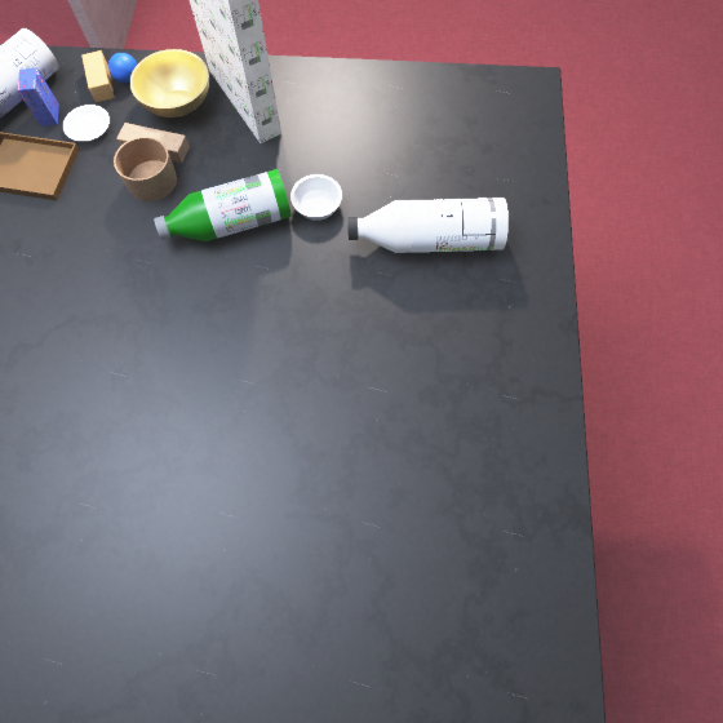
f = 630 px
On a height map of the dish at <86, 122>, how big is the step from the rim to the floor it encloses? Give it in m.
0.008 m
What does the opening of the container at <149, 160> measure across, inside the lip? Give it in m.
0.069 m
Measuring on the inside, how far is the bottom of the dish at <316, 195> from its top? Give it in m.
0.018 m
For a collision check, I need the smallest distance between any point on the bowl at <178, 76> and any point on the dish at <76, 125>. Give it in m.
0.053 m
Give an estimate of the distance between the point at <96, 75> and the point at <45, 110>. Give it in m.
0.092 m
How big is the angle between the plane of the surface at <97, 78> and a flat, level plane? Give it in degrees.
1 deg
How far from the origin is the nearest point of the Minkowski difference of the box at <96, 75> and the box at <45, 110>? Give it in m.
0.054 m
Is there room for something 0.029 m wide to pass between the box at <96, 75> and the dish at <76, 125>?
no
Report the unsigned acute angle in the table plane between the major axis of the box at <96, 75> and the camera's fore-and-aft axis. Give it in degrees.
17 deg
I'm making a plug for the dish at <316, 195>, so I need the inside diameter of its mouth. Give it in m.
0.062 m
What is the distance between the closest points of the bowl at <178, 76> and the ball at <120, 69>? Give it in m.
0.020 m
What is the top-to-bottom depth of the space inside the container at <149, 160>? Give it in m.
0.044 m
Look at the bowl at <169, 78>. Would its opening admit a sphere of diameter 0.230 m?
no
